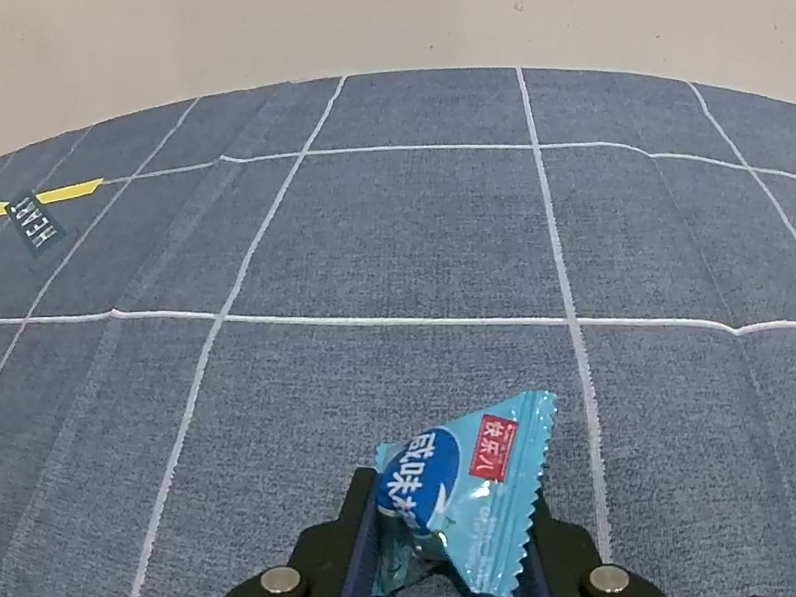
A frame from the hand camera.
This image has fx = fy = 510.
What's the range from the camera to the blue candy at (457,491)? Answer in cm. Approx. 9.7 centimetres
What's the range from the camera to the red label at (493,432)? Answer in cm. Approx. 10.4 centimetres
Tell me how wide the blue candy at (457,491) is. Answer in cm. Approx. 3.3 centimetres
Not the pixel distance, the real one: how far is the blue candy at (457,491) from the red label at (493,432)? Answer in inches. Approx. 0.6 inches
